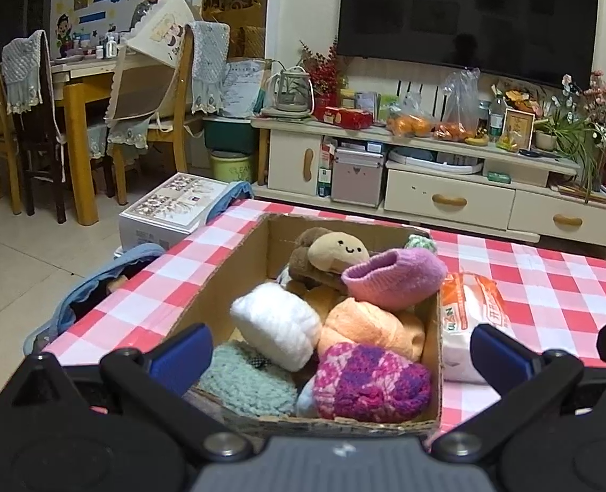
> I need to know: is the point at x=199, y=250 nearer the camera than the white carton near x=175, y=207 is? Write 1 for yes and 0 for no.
1
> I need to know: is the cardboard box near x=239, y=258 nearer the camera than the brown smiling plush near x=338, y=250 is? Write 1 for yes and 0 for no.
0
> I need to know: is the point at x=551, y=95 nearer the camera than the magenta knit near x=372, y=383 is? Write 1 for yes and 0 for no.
0
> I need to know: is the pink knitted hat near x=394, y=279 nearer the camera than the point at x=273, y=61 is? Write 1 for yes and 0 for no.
1
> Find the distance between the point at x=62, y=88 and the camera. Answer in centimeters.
135.0cm.
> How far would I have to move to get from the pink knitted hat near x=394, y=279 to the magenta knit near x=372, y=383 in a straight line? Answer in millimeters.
95mm.
